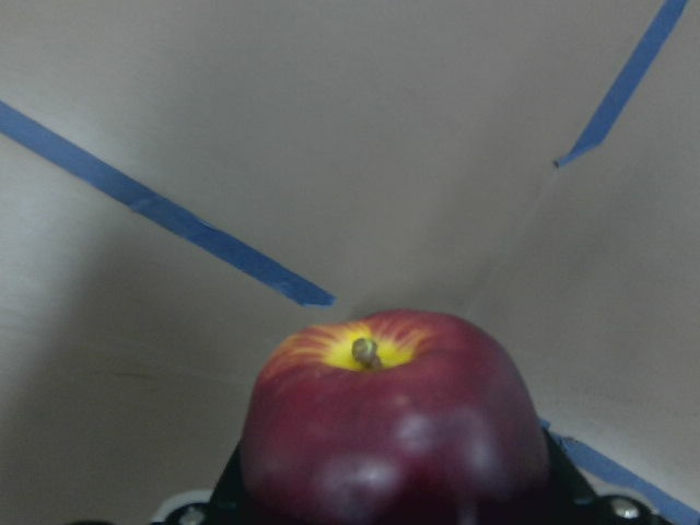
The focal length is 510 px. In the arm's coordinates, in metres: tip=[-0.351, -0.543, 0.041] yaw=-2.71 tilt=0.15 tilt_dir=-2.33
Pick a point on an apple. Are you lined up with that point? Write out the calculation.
Apple: at (392, 416)
Spot straight below the gripper: (392, 446)
Error right in the image ≈ -0.005 m
Error up in the image ≈ 0.020 m
Image right, in the arm's axes = (cos(yaw), sin(yaw)) = (cos(-2.71), sin(-2.71)) = (-0.908, -0.418)
Image up, in the arm's axes = (-sin(yaw), cos(yaw)) = (0.418, -0.908)
Move = error right * image right + error up * image up = -0.005 * (-0.908, -0.418) + 0.020 * (0.418, -0.908) = (0.013, -0.016) m
New position = tip + move = (-0.351, -0.543) + (0.013, -0.016) = (-0.338, -0.559) m
Length of the move = sqrt(0.013^2 + (-0.016)^2) = 0.021 m
Lined up (within 0.02 m)? 0.021 >= 0.02, so no
